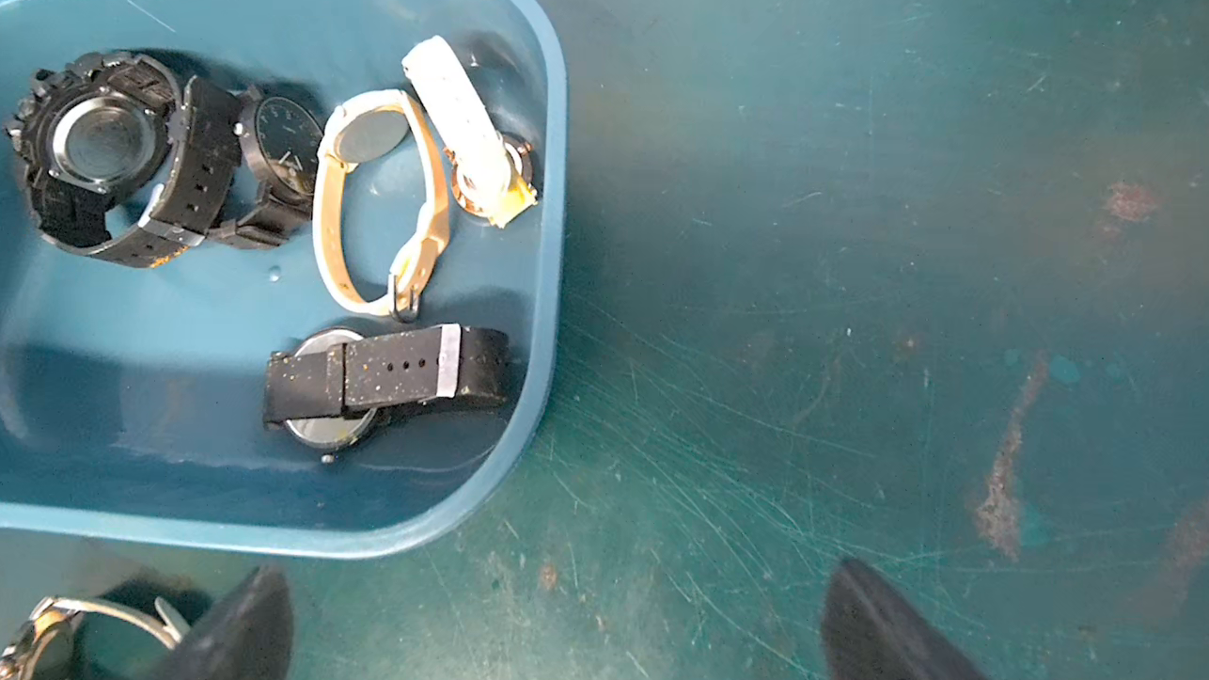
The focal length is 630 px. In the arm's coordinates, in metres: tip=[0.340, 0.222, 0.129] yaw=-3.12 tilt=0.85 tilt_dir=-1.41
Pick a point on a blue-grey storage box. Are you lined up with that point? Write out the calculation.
Blue-grey storage box: at (554, 154)
Spot straight below the gripper: (598, 575)
Error right in the image ≈ -0.005 m
Error up in the image ≈ 0.104 m
Image right, in the arm's axes = (cos(yaw), sin(yaw)) = (cos(-3.12), sin(-3.12)) = (-1.000, -0.022)
Image up, in the arm's axes = (-sin(yaw), cos(yaw)) = (0.022, -1.000)
Move = error right × image right + error up × image up = -0.005 × (-1.000, -0.022) + 0.104 × (0.022, -1.000) = (0.007, -0.104) m
Target = tip + move = (0.340, 0.222) + (0.007, -0.104) = (0.347, 0.118) m
Length of the move = √(0.007² + (-0.104)²) = 0.104 m
Lined up (within 0.02 m)? 0.104 ≥ 0.02, so no
